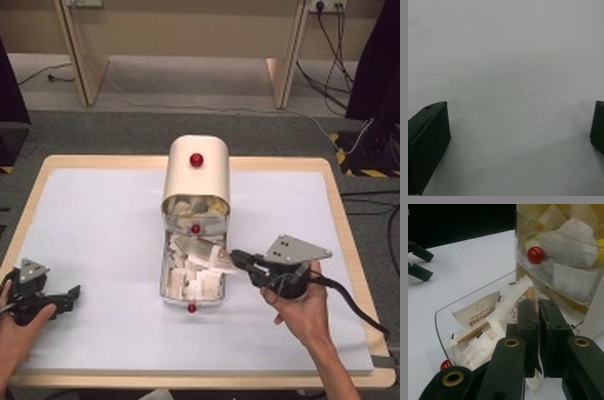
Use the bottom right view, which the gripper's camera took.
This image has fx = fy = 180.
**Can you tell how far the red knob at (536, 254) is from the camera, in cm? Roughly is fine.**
about 17 cm

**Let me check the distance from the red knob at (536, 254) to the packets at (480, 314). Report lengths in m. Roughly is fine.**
about 0.12 m

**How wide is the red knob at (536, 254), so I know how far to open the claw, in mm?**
about 16 mm

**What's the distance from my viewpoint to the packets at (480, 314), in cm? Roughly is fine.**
about 25 cm

